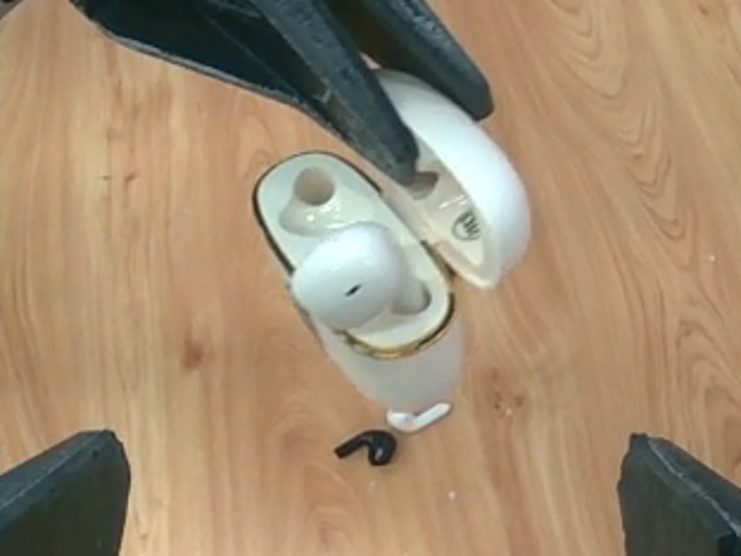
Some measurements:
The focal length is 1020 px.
Query: What would you say the width of the white earbud is, in mm?
Result: ~18 mm
Query: Could you estimate how far the lid at (459,205) is from the camera, in mm?
Result: ~173 mm
Query: From this vantage point, how far off is the white earbud, in mm?
Result: ~164 mm
